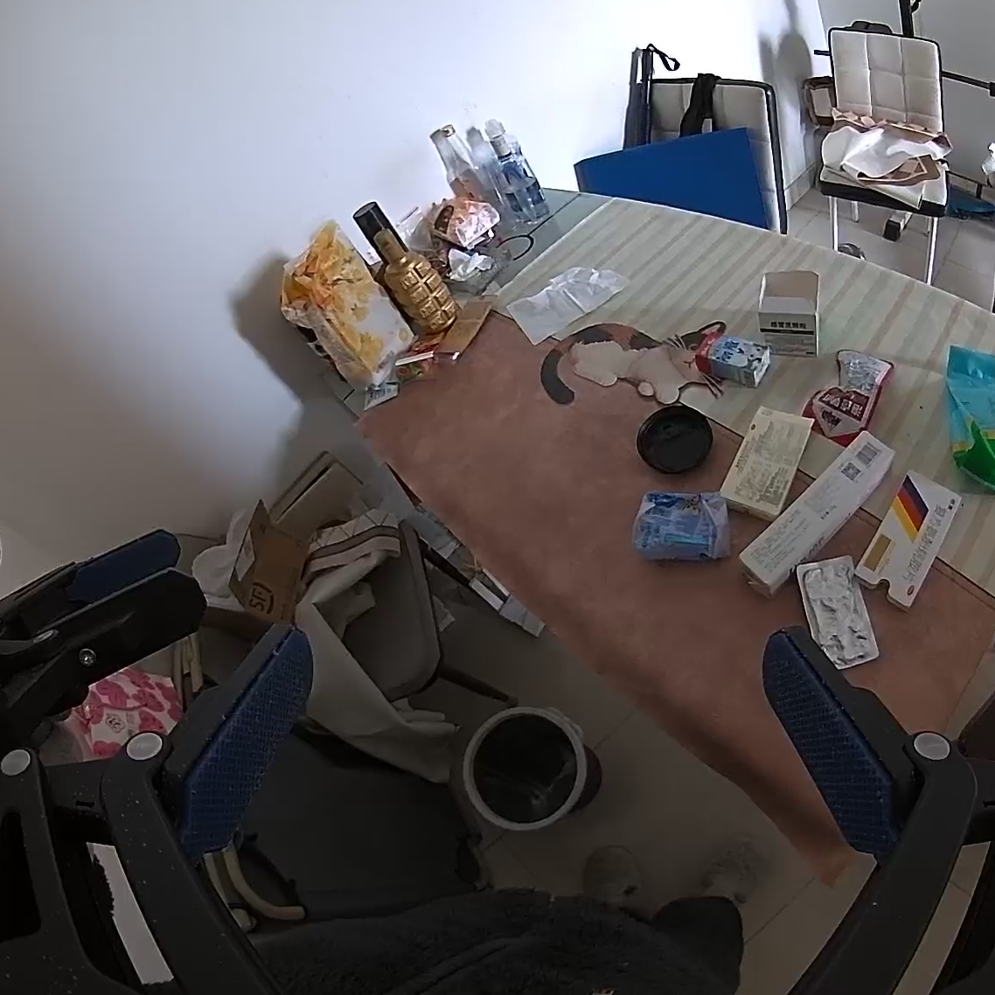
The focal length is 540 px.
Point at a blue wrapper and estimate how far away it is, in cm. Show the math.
Location: (674, 526)
Edge pixels: (634, 525), (728, 526)
Size in the image = √((728 - 634)² + (526 - 525)²) = 94 px
Physical size ≈ 10.1 cm
Depth = focal length × physical size / size in the image = 540 × 10.1 / 94 = 58.0 cm
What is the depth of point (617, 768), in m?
1.081
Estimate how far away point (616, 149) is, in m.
1.255
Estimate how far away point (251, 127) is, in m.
0.714
